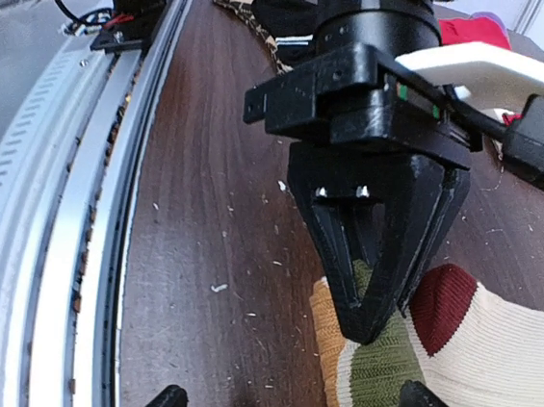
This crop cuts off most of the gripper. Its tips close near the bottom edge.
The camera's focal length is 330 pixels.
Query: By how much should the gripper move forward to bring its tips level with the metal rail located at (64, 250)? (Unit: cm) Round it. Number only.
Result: 8
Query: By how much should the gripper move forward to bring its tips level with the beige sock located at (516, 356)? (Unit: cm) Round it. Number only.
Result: 4
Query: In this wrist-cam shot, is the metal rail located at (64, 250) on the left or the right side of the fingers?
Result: left
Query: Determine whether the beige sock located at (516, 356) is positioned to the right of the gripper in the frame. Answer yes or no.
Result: yes
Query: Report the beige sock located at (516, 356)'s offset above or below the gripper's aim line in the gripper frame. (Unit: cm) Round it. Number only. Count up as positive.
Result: -4
